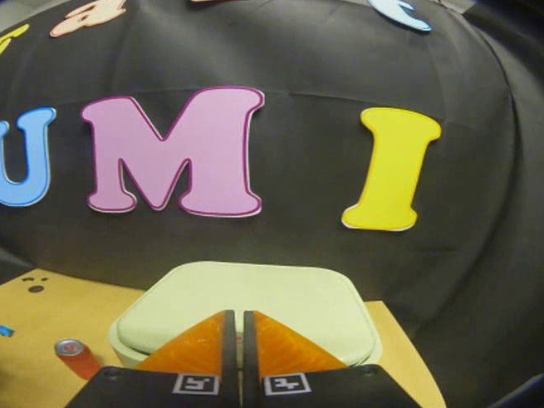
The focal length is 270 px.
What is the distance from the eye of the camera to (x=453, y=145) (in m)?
0.458

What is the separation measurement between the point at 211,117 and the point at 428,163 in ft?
1.438

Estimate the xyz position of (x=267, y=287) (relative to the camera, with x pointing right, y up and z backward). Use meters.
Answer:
(-0.004, -0.099, -0.261)

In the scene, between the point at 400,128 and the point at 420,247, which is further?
the point at 420,247

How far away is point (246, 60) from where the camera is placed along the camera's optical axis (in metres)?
0.402

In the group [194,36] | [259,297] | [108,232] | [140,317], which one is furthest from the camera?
[108,232]

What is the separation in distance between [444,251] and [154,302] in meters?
0.663

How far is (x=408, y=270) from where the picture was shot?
582 millimetres

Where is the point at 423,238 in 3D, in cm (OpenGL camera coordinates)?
(36.5, -8.6, -54.5)

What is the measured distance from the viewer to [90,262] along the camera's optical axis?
0.571m

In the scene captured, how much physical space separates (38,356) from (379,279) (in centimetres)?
81.3

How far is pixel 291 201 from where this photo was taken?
1.626 ft

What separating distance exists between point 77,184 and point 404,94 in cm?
71.2

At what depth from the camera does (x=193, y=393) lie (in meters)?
0.057

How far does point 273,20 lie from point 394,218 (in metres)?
0.507

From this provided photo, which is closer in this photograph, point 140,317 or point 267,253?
point 140,317

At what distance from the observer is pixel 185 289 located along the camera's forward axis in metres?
0.239

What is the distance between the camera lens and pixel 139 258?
0.555 m

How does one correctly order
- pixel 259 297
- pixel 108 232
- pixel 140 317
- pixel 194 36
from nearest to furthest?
pixel 140 317
pixel 259 297
pixel 194 36
pixel 108 232

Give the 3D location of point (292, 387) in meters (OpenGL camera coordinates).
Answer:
(0.009, -0.065, -0.064)

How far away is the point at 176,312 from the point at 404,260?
554 millimetres

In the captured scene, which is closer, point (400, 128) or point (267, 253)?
point (400, 128)

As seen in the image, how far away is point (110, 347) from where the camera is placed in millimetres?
395
